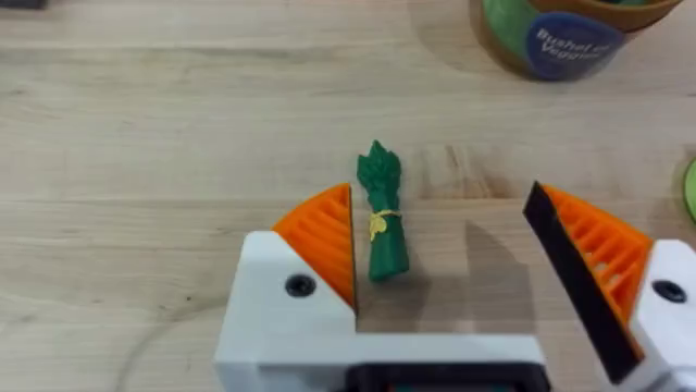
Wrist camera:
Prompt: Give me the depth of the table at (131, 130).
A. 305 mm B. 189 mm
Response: B

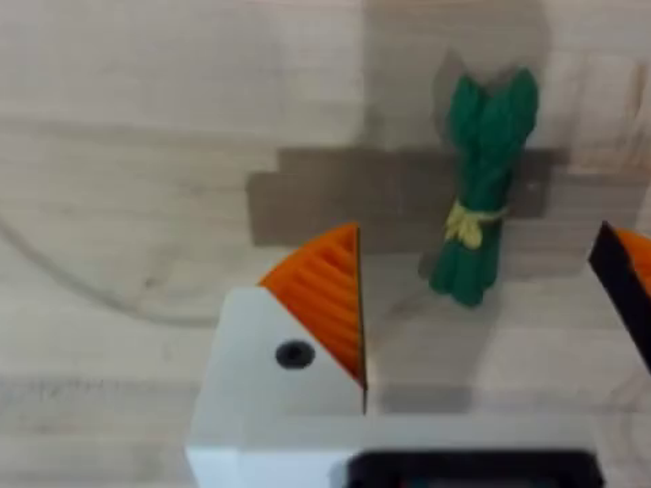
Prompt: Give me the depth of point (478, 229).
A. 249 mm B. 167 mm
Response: B

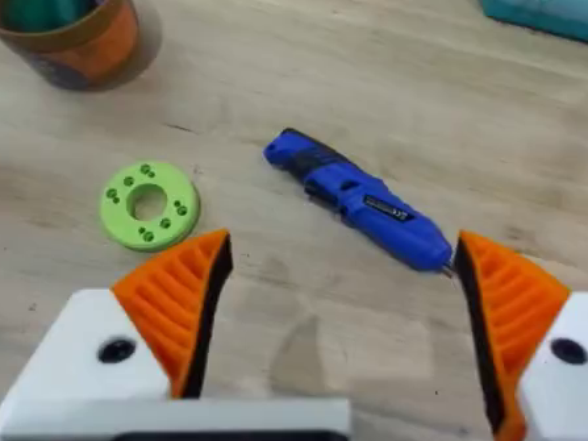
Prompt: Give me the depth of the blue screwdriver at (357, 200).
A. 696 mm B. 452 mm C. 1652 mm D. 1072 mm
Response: B

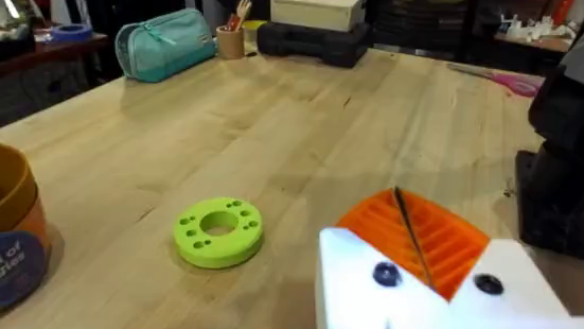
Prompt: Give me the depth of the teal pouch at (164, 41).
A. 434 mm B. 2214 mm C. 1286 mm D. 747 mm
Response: D

